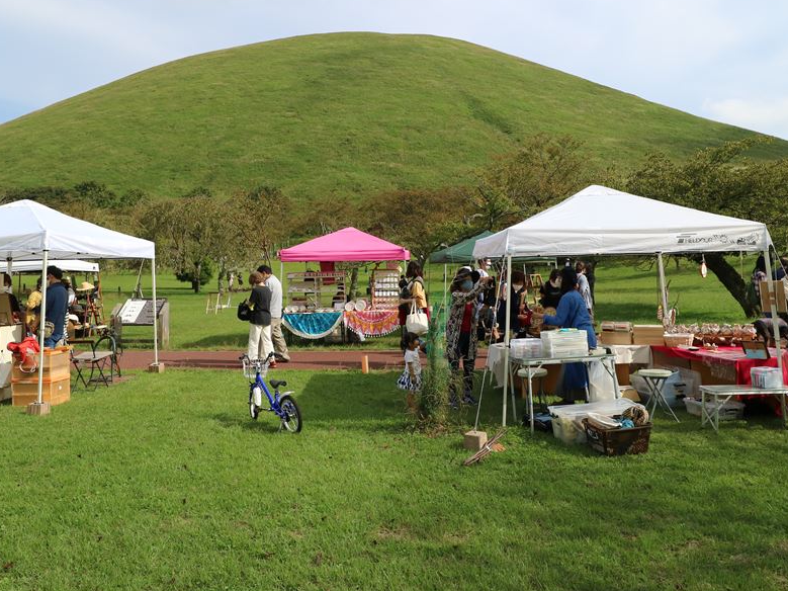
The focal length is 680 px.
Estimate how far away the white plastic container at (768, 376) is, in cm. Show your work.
Endpoints: (750, 377), (782, 377)
Real size ≈ 35.3 cm
Size in pixels = 782 - 750 = 32 px
Depth = focal length × real size / size in pixels = 680 × 35.3 / 32 = 750.1 cm
